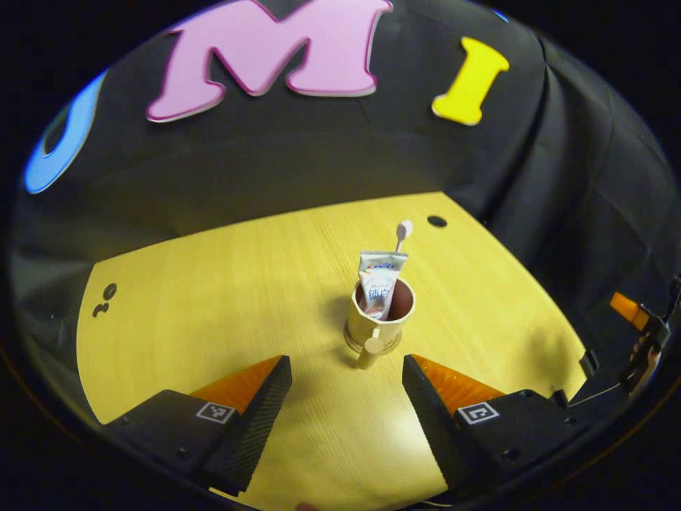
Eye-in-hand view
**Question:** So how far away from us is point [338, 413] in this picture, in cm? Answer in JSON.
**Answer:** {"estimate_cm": 23.1}

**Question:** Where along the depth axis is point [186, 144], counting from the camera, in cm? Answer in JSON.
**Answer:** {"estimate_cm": 26.2}

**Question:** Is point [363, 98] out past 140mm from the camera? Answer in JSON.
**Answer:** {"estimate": true}

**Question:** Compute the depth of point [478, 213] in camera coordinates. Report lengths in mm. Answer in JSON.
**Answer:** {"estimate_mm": 712}

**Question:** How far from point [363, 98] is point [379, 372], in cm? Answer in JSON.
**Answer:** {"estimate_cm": 49.2}

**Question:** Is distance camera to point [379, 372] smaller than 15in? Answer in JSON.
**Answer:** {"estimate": true}

